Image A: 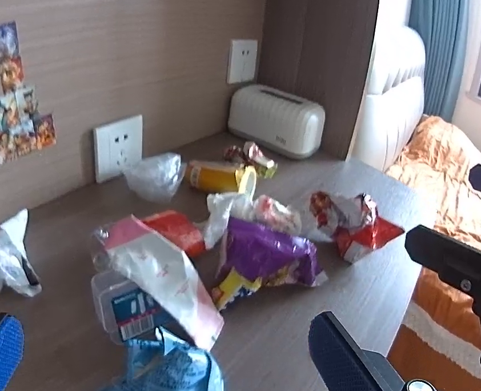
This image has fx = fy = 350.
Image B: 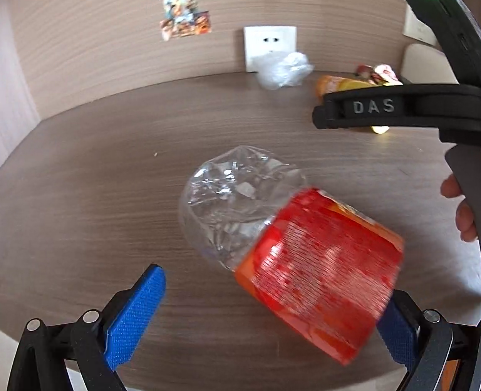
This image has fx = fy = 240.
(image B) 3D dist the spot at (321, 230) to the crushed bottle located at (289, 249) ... 1.4 centimeters.
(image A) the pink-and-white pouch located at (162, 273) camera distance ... 27.3 centimeters.
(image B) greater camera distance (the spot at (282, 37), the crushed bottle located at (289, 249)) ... The spot at (282, 37).
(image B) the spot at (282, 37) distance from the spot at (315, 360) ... 41.6 centimeters.
